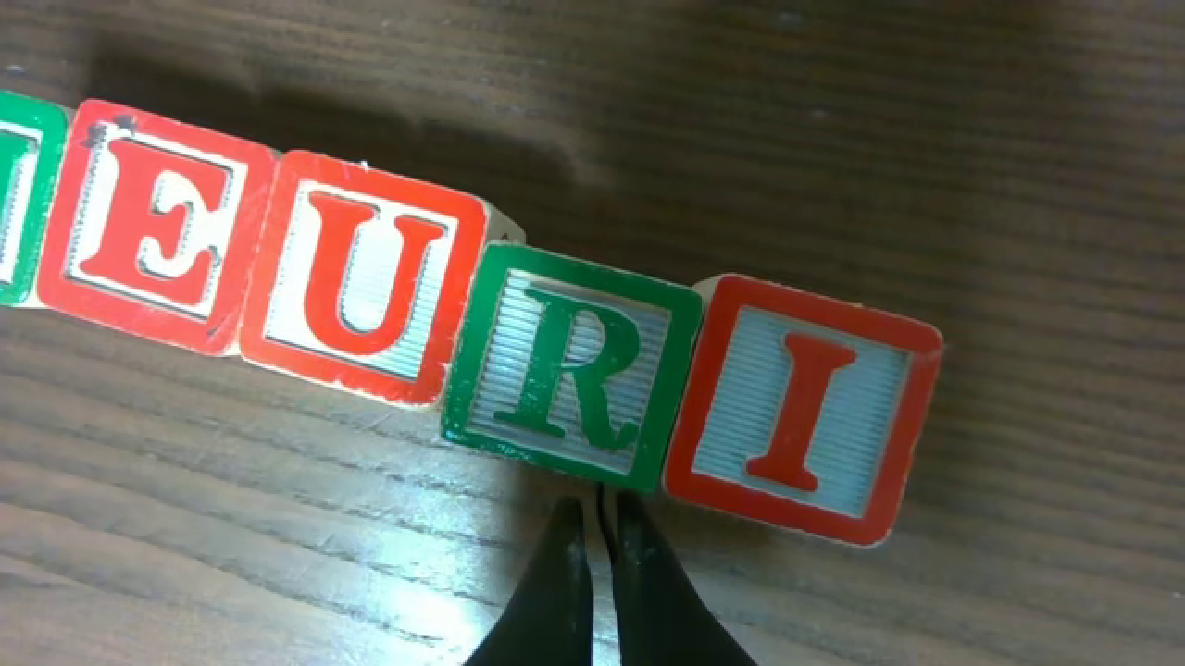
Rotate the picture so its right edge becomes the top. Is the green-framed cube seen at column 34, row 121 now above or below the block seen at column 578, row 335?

below

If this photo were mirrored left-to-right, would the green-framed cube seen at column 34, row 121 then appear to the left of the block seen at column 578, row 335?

no

